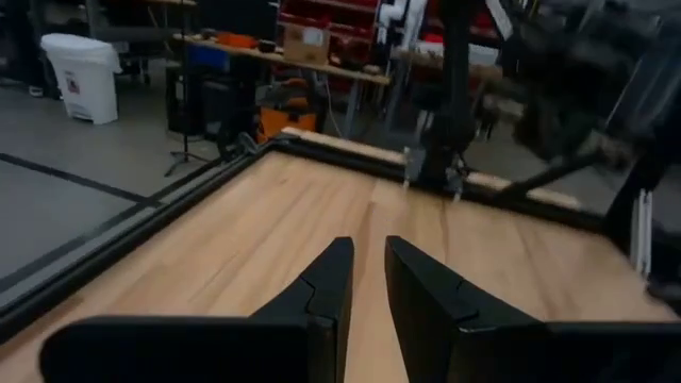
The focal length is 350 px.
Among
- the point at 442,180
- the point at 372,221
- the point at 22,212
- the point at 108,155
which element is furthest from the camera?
the point at 108,155

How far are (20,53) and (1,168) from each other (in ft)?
5.793

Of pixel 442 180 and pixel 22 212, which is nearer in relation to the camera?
pixel 442 180

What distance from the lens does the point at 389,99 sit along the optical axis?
3263mm

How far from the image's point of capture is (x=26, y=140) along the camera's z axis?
8.072 feet

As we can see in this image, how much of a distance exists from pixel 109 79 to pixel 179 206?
3111 millimetres

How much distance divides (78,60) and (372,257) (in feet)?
10.806

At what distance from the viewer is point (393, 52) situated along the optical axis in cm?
258.4

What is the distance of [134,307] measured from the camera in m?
0.342

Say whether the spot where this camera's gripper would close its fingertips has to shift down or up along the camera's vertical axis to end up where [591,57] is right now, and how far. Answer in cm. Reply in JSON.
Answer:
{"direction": "up", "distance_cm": 17.2}

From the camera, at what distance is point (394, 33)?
2545 millimetres

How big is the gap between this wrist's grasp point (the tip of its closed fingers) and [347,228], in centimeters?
43.8

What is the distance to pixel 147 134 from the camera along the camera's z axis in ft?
9.567

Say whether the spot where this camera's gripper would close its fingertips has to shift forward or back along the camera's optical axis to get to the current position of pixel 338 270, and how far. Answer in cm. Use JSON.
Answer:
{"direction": "back", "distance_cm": 3.1}

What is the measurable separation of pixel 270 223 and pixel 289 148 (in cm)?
29.8

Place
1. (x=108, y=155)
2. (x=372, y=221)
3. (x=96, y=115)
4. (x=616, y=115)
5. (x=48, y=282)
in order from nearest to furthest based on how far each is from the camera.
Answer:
(x=48, y=282) → (x=616, y=115) → (x=372, y=221) → (x=108, y=155) → (x=96, y=115)

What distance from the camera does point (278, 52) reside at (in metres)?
2.914

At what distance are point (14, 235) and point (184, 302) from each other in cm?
192.4

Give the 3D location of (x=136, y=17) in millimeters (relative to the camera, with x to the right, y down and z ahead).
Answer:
(-2076, -1788, 3425)

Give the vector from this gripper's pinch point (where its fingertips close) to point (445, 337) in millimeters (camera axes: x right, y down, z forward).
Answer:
(9, 7, -46)

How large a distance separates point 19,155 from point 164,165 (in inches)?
34.73

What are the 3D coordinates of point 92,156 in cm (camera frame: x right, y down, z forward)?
(-179.2, -27.4, 243.3)

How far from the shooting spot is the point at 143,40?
3.360 metres

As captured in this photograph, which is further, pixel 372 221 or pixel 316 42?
pixel 316 42

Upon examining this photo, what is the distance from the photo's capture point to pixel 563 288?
1.669 feet

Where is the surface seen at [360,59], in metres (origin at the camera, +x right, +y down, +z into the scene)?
(0.143, -1.149, 2.899)

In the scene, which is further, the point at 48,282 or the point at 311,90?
the point at 311,90
